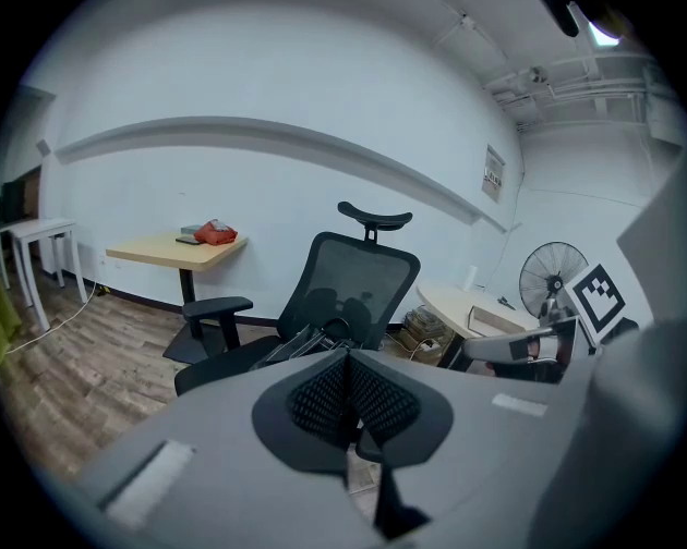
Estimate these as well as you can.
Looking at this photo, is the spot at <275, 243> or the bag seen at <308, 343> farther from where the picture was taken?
The spot at <275, 243> is farther.
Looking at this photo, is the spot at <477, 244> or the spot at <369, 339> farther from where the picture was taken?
The spot at <477, 244> is farther.
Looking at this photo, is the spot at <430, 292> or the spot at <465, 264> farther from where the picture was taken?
The spot at <465, 264> is farther.
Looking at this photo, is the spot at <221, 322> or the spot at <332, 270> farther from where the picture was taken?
The spot at <332, 270> is farther.
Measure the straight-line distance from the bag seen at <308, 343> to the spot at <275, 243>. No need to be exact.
approx 78 cm
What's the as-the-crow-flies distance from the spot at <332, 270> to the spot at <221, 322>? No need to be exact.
The distance is about 48 cm.
